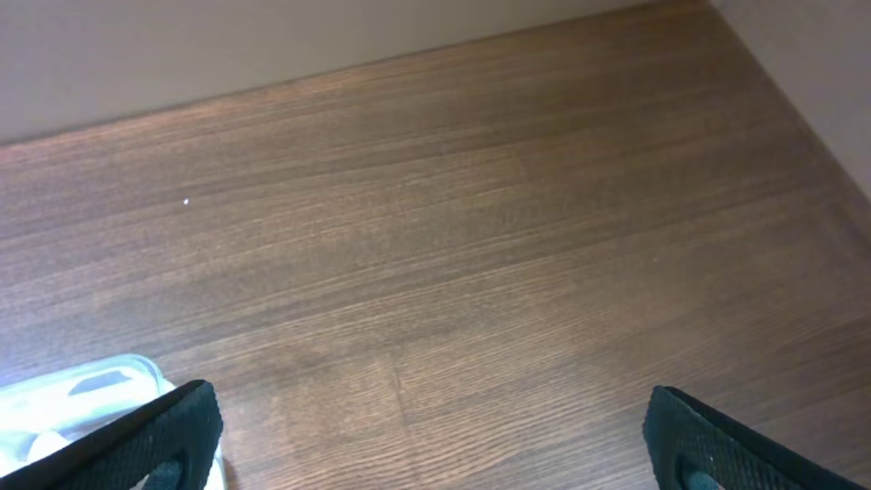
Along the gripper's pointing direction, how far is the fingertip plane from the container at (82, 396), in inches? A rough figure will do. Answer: 5 inches
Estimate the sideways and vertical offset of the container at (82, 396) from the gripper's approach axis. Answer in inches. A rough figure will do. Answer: 8 inches left, then 4 inches down
